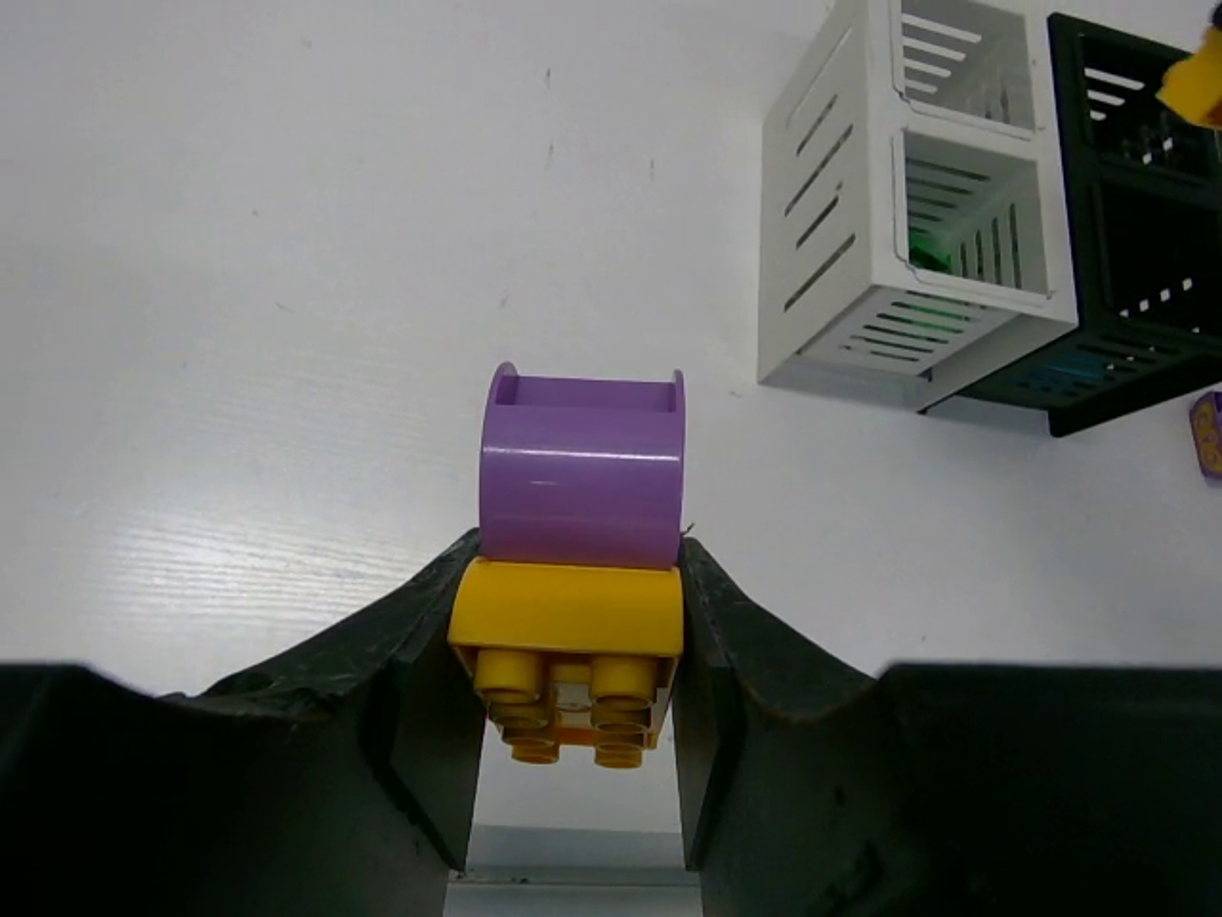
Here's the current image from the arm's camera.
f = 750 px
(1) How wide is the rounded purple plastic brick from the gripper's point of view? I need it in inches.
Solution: ~1.2 inches
